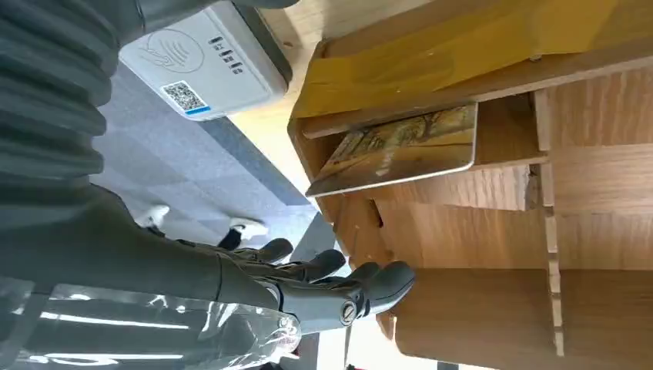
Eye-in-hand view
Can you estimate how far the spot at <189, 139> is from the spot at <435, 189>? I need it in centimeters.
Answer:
Approx. 177.6 cm.
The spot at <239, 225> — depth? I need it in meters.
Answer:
Approx. 2.693 m.
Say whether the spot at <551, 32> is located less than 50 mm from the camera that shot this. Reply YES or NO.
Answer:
NO.
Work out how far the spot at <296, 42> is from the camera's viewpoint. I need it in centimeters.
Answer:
Approx. 19.9 cm.
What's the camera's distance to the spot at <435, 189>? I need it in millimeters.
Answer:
Approx. 183 mm.
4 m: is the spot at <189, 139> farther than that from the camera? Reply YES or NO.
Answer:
NO.
